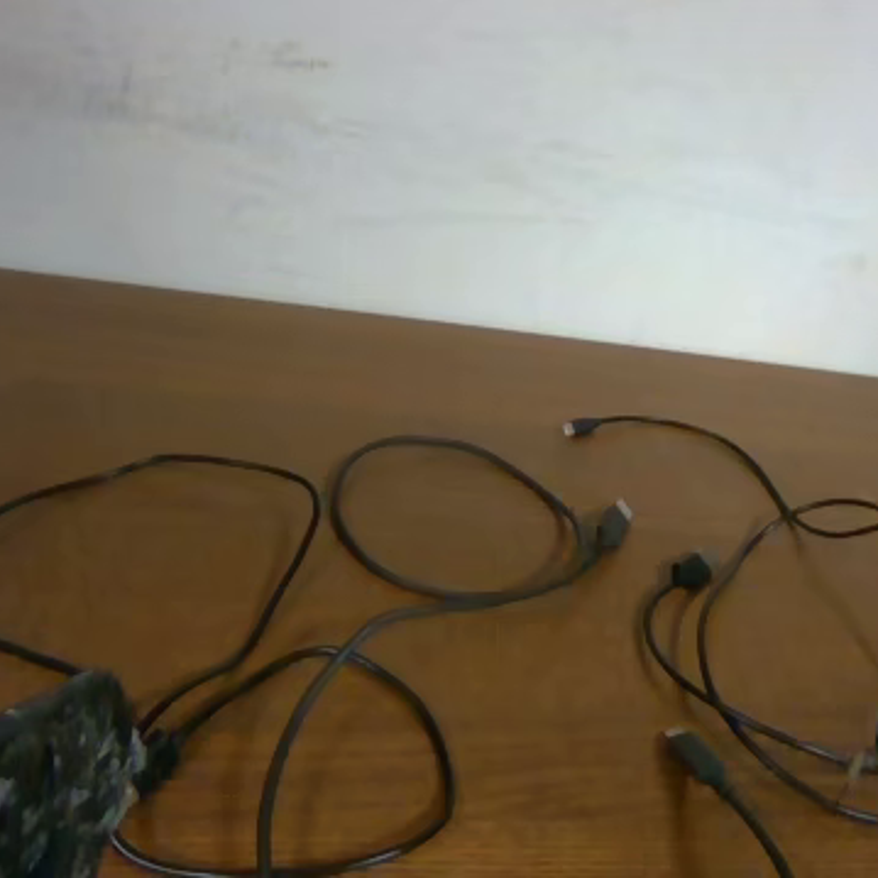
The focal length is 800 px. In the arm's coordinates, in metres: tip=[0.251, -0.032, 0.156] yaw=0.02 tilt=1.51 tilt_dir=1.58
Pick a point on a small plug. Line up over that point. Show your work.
Small plug: pixel (688, 571)
Going straight down, the gripper lands: below the picture
Offset right in the picture: about 0.114 m
Offset up in the picture: about 0.250 m
Picture right, in the arm's axes = (cos(yaw), sin(yaw)) = (cos(0.02), sin(0.02)) = (1.000, 0.020)
Picture up, in the arm's axes = (-sin(yaw), cos(yaw)) = (-0.020, 1.000)
Move = offset right * picture right + offset up * picture up = 0.114 * (1.000, 0.020) + 0.250 * (-0.020, 1.000) = (0.109, 0.252) m
Target = tip + move = (0.251, -0.032) + (0.109, 0.252) = (0.360, 0.220) m
Length of the move = sqrt(0.109^2 + 0.252^2) = 0.275 m
Already lined up (within 0.02 m)? 0.275 >= 0.02, so no
